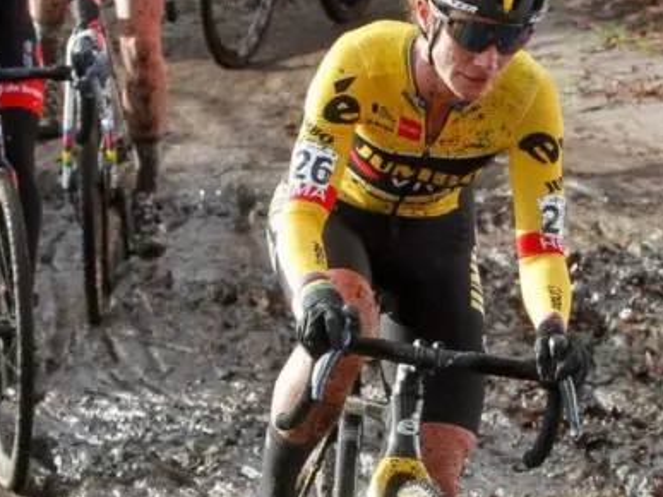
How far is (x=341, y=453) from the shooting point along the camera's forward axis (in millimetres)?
11220

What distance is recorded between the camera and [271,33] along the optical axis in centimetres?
2934

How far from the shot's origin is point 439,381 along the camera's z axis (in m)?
11.5

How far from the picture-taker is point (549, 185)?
1176 centimetres

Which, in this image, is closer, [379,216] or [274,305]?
[379,216]

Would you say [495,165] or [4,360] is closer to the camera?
[4,360]

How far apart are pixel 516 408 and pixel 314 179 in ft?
25.1

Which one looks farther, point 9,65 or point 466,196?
point 9,65

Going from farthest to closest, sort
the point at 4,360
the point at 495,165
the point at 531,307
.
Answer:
the point at 495,165, the point at 4,360, the point at 531,307

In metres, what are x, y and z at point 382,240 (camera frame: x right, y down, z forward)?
(0.13, -0.02, 11.89)

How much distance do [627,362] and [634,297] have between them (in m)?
1.33

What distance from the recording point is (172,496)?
692 inches

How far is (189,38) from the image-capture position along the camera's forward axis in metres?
29.7

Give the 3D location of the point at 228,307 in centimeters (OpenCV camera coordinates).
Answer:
(-48, 28, 2115)

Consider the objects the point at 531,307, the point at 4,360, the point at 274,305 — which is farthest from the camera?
the point at 274,305

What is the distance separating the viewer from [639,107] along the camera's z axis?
26518 mm

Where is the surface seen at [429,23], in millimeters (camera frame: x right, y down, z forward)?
(239, -552, 11114)

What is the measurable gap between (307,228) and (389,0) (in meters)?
19.5

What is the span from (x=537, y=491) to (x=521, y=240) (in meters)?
5.75

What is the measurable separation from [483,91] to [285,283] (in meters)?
0.68

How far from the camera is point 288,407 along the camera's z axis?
11.4m

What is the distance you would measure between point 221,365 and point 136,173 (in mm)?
4264

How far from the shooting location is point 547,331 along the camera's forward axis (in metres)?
10.5
